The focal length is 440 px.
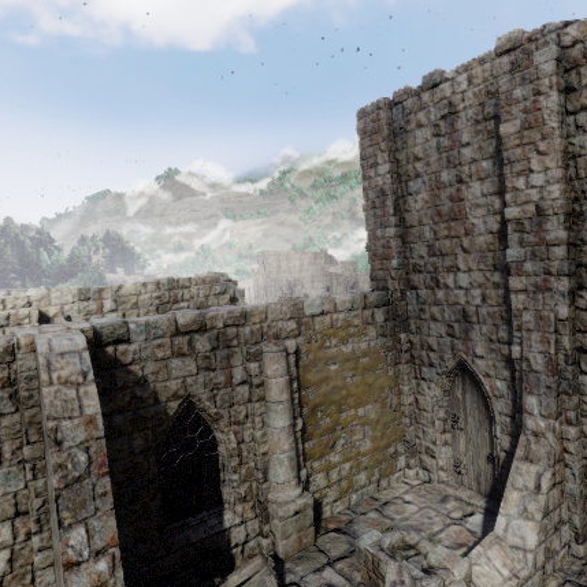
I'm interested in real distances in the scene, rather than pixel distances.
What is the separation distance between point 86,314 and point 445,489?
38.1 feet

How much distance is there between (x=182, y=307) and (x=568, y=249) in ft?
35.6

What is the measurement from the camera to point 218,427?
35.3 ft

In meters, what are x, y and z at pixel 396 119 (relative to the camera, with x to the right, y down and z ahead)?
(3.20, -5.39, 13.22)

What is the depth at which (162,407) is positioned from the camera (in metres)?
9.81

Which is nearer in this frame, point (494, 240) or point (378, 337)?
point (494, 240)

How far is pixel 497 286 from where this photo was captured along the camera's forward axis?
1105cm

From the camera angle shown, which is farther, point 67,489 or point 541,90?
point 541,90

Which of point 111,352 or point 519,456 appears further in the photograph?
point 519,456

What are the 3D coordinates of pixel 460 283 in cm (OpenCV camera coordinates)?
(466, -28, 1199)

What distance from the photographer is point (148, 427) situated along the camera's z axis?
31.7 ft

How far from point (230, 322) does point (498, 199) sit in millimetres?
7344

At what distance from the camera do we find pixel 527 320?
10.1 m

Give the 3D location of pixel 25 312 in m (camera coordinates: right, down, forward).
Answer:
(-6.83, 0.47, 11.52)

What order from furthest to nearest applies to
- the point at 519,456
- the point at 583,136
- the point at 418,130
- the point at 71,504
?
the point at 418,130
the point at 519,456
the point at 583,136
the point at 71,504

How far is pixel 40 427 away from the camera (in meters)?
8.37

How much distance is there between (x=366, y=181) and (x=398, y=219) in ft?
5.83

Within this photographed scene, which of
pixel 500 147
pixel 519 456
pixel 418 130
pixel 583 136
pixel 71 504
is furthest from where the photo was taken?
pixel 418 130

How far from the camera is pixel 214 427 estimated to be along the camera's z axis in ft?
35.4

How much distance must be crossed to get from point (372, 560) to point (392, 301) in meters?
7.74

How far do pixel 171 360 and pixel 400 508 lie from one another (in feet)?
25.3

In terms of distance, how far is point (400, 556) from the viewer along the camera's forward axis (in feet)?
25.6

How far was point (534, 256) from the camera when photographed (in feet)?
32.0
